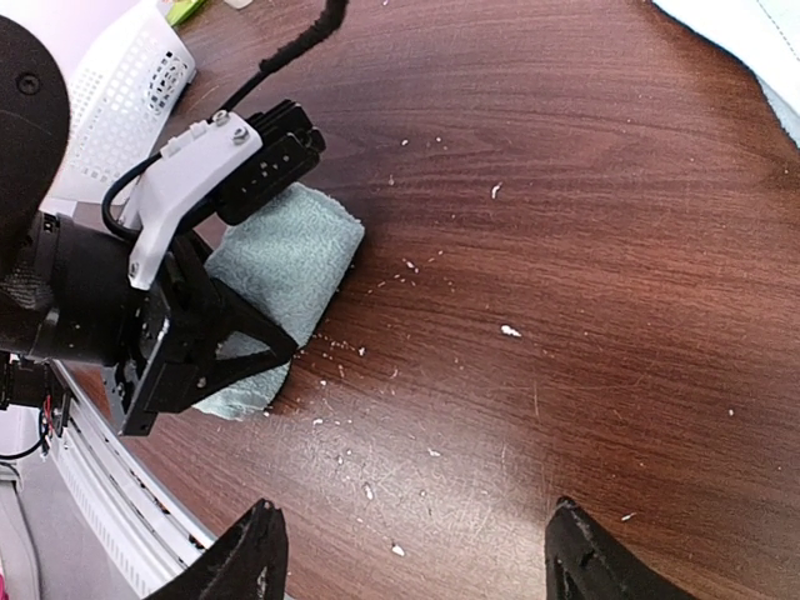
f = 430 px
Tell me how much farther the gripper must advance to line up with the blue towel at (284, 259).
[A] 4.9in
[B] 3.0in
[A] 4.9in
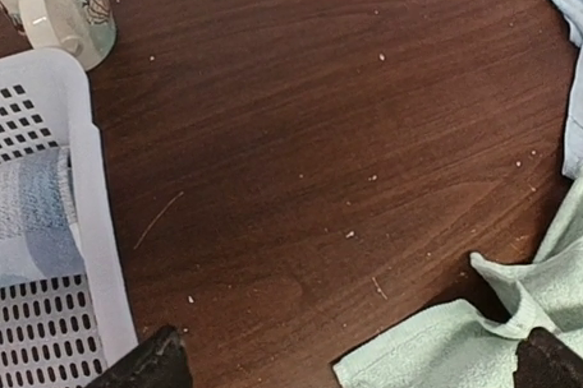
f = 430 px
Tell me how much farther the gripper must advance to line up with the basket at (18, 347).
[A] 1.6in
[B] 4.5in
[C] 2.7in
[C] 2.7in
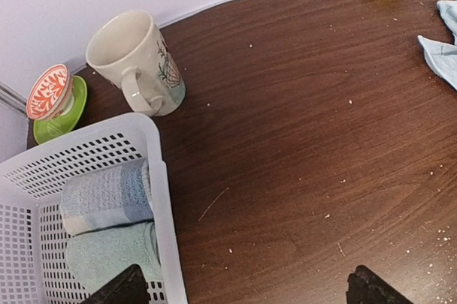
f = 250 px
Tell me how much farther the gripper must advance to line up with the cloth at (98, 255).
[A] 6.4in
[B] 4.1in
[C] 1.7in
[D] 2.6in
[B] 4.1in
